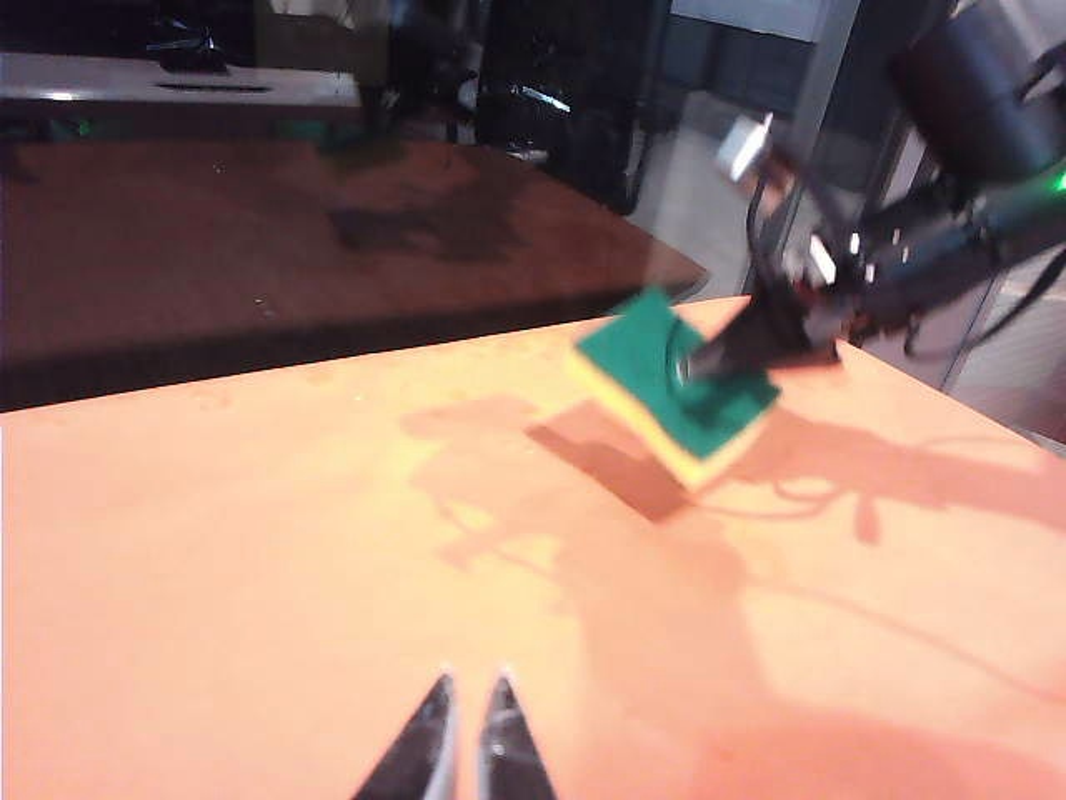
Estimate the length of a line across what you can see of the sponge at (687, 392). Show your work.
Real size ≈ 10.1 cm
Edges: (614, 318), (742, 448)
Apparent size = √((742 - 614)² + (448 - 318)²) = 182 px
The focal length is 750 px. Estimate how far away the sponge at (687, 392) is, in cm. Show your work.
Depth = focal length × real size / apparent size = 750 × 10.1 / 182 = 41.6 cm
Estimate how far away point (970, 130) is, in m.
0.327
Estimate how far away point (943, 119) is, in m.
0.333
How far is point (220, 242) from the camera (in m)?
0.663
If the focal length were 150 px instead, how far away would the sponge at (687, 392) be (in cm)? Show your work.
Depth = focal length × real size / apparent size = 150 × 10.1 / 182 = 8.3 cm
